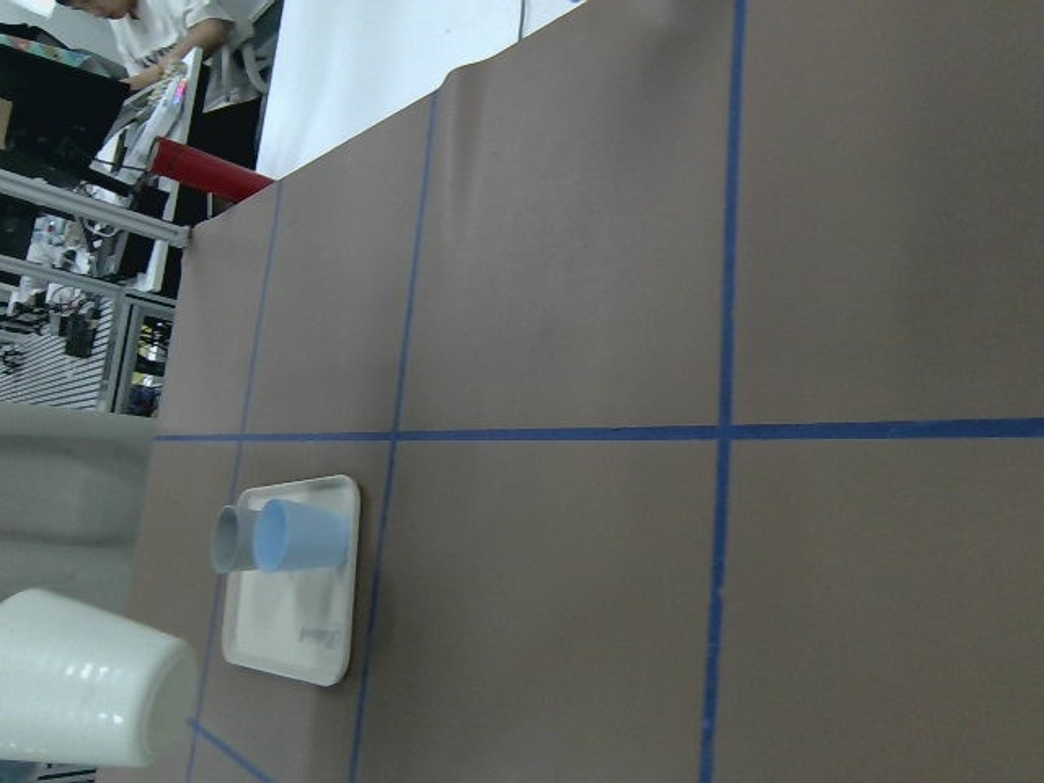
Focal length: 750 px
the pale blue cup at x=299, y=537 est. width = 65 mm
